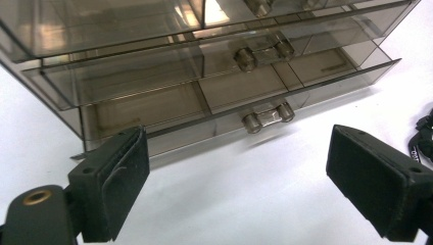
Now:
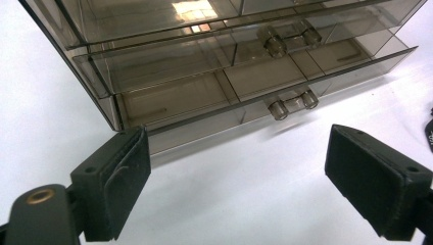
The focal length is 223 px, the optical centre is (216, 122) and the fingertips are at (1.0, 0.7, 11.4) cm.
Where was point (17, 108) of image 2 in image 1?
out of view
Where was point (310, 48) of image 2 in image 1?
[284, 60]
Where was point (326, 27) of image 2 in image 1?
[301, 38]
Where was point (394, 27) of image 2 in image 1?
[378, 38]
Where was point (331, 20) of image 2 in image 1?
[304, 33]
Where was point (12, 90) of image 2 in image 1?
out of view
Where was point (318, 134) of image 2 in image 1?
[295, 147]
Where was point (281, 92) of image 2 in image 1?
[256, 104]
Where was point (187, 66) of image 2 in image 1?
[155, 78]
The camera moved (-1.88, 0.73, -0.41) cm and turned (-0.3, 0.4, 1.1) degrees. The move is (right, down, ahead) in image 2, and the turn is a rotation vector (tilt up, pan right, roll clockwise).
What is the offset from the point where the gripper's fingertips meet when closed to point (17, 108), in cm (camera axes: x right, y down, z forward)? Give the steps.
Match in image 1: out of view, so can't triangulate
Depth ≈ 15.1 cm
Right of the camera ≈ -13.7 cm
Down from the camera ≈ -1.0 cm
From the fingertips = (right, down, depth) - fingertips = (-13.7, -1.0, 15.1) - (1.0, 0.7, 11.4) = (-14.7, -1.7, 3.7) cm
Between the fingers? no
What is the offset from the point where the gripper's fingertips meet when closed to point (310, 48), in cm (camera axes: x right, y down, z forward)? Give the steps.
Match in image 1: (284, 60)
Lens distortion: small
With the camera's turn undone = (284, 60) rotated by (0.3, -0.4, -1.1) degrees = (281, 58)
Parallax in x = 281 - 310 = -29 px
Pixels from centre = 281 - 216 = 65 px
Depth = (focal length * move right - pixels from centre * move ahead) / parallax = (223 * (-1.88) - 65 * (-0.41)) / (-29) = (-419.24 - (-26.65)) / (-29) = -392.59 / (-29) = 13.5 cm
Right of the camera = (x - centre x) * depth / focal length = (310 - 216) * 13.5 / 223 = 5.7 cm
Down from the camera = (y - centre y) * depth / focal length = (48 - 122) * 13.5 / 223 = -4.5 cm
From the fingertips = (right, down, depth) - fingertips = (5.7, -4.5, 13.5) - (1.0, 0.7, 11.4) = (4.7, -5.2, 2.1) cm
Between the fingers? no
